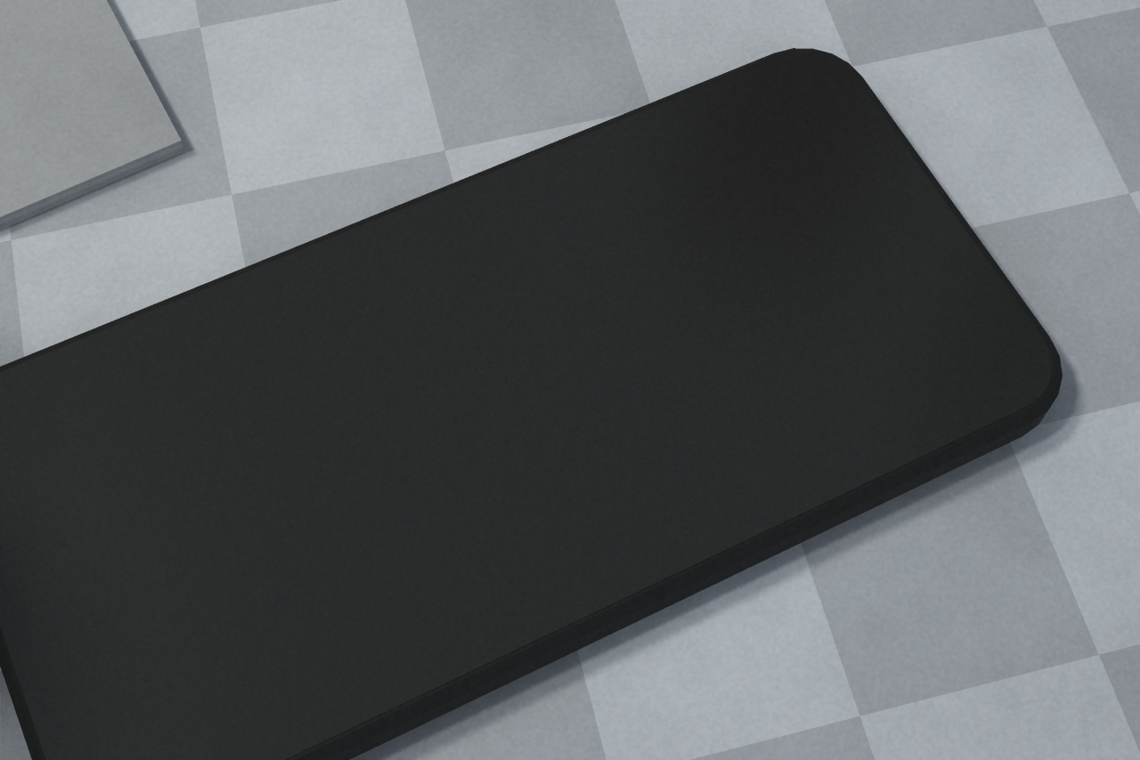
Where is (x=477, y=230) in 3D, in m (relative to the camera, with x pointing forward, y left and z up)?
(0.244, 0.014, 0.023)

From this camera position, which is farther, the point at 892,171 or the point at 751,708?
the point at 892,171

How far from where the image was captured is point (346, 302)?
0.782ft

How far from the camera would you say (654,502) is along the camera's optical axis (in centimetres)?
22.4

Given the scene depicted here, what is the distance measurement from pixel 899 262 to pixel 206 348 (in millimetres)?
107

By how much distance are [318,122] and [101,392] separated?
0.06 m

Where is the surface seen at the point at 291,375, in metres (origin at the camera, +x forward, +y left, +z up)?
(0.233, 0.042, 0.001)

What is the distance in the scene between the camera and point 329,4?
0.903ft

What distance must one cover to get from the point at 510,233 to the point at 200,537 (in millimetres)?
67

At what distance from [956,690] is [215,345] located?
0.12 metres

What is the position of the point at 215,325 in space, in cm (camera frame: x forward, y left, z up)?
(23.7, 5.4, 0.8)

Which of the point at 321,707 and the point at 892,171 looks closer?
the point at 321,707

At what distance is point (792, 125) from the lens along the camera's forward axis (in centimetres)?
25.4

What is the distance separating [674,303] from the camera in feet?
0.78

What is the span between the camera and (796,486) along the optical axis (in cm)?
22.5

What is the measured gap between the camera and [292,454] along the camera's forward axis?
22.7 cm

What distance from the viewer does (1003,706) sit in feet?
0.72

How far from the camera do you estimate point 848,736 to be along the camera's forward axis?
0.22 m

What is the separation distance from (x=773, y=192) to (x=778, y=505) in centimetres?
5.4
